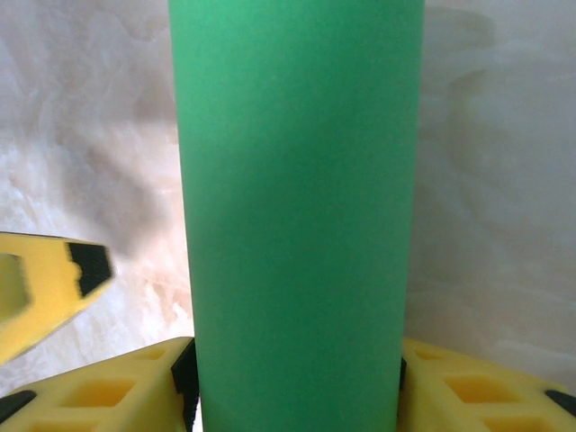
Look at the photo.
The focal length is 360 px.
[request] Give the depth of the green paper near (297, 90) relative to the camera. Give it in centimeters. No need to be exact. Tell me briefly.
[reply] 5 centimetres, roughly.
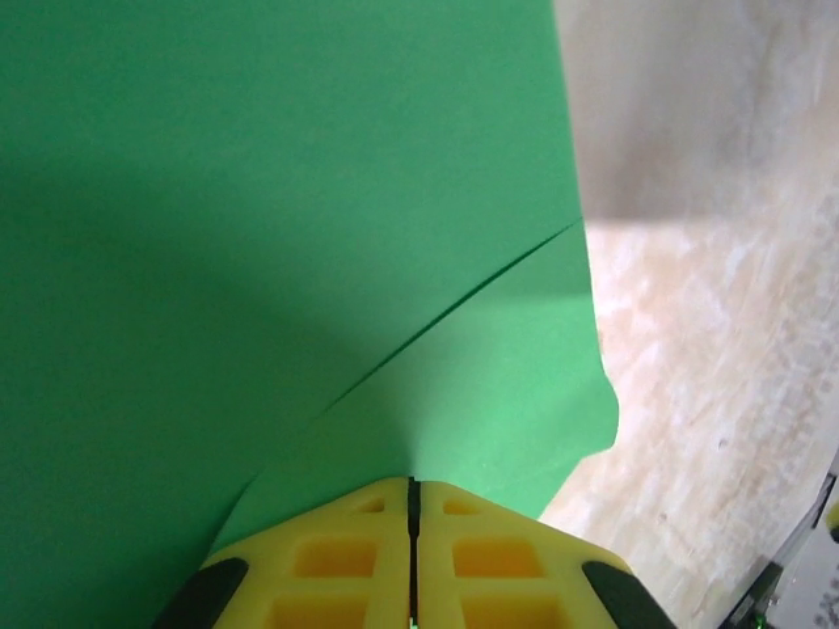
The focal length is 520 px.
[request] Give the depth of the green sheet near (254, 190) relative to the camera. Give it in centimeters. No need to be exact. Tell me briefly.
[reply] 6 centimetres, roughly.
